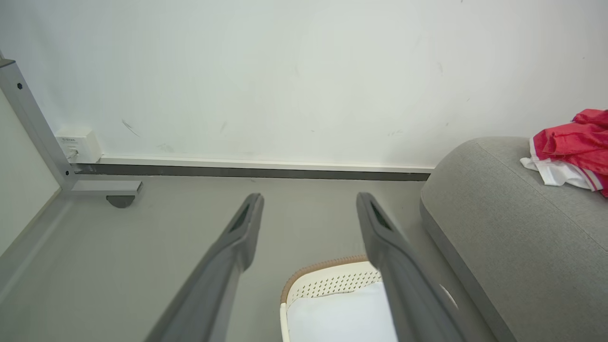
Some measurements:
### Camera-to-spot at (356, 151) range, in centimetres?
82.8 cm

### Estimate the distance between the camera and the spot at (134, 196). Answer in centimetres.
65.6 cm

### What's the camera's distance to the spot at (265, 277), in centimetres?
55.5 cm

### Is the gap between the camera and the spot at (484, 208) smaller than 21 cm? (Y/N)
N

